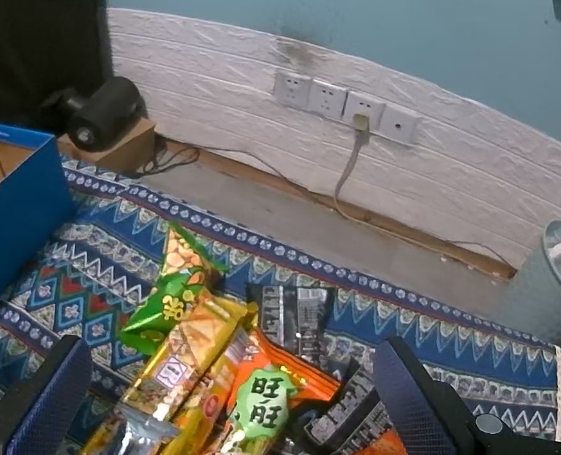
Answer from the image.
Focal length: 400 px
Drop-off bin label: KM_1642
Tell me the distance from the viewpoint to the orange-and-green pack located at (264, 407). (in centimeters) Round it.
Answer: ~28 cm
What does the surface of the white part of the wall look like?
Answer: It has a raised brick-like texture.
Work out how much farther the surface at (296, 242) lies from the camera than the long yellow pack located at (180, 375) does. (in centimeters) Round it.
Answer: ~69 cm
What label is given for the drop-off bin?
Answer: KM_1642
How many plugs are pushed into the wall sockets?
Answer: There is one plug in the wall sockets.
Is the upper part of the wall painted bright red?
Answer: No, the upper part of the wall is a muted blue.
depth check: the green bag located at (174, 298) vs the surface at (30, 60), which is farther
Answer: the surface at (30, 60)
